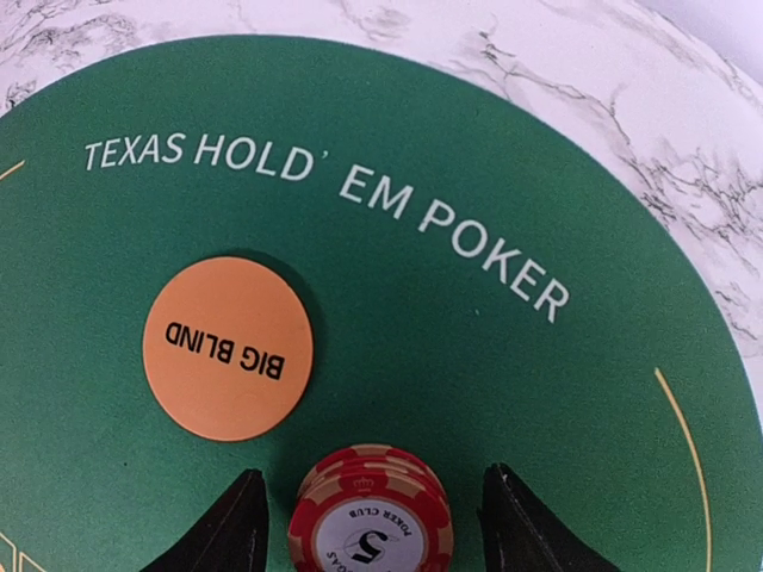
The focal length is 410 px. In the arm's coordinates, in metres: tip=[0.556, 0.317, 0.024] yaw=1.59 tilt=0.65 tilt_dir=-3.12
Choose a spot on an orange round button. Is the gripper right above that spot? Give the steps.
Orange round button: pixel (229, 334)
Going straight down, the gripper lands at: (376, 491)
Offset right in the picture ≈ -0.037 m
Offset up in the picture ≈ 0.040 m
Picture right, in the arm's axes = (cos(yaw), sin(yaw)) = (cos(1.59), sin(1.59)) = (-0.019, 1.000)
Picture up, in the arm's axes = (-sin(yaw), cos(yaw)) = (-1.000, -0.019)
Move = offset right * picture right + offset up * picture up = -0.037 * (-0.019, 1.000) + 0.040 * (-1.000, -0.019) = (-0.039, -0.038) m
Target = tip + move = (0.556, 0.317) + (-0.039, -0.038) = (0.517, 0.279) m
Distance to move = sqrt((-0.039)^2 + (-0.038)^2) = 0.054 m
Lined up (within 0.02 m)? 0.054 >= 0.02, so no
